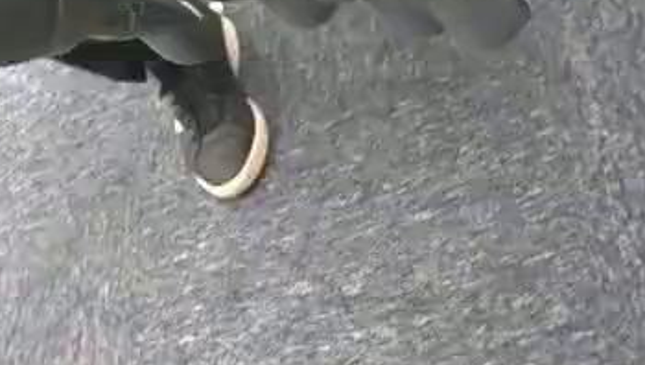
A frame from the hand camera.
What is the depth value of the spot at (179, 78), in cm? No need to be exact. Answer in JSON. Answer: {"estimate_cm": 83}
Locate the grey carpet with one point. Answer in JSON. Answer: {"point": [529, 351]}
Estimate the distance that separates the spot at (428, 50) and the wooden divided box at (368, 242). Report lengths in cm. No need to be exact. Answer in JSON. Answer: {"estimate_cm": null}
